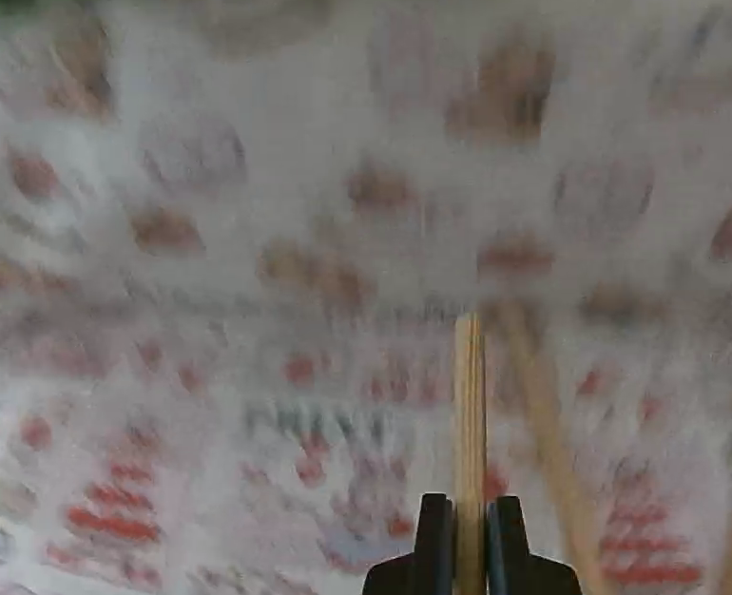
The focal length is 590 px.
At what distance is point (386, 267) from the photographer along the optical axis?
0.710 feet

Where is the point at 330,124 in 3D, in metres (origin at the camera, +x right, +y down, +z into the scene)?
(-0.012, -0.053, 0.174)

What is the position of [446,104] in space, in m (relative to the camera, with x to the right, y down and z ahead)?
(0.022, -0.058, 0.167)

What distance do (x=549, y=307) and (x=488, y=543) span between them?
0.139 m

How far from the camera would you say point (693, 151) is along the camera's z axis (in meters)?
0.168

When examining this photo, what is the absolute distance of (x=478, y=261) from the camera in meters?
0.210

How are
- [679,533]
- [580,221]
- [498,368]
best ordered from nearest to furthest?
[679,533], [580,221], [498,368]

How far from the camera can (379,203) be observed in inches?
7.62

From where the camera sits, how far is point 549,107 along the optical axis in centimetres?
16.4

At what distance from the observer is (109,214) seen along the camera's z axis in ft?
0.669

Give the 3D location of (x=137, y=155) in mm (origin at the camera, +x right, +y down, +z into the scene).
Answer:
(-79, -49, 186)

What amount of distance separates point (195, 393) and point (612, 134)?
17.2cm

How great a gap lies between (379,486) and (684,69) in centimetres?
16.4

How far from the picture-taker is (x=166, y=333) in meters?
0.238

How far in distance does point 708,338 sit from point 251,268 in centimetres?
19.2

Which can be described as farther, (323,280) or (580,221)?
(323,280)

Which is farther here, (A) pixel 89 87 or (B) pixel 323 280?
(B) pixel 323 280

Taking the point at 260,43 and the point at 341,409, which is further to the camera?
the point at 341,409

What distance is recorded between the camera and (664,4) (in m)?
0.139

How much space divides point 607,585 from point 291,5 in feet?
0.632

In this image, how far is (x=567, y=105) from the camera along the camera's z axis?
0.164 meters

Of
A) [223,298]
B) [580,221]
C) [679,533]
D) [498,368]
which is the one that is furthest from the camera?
[223,298]

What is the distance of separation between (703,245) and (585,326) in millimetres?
59
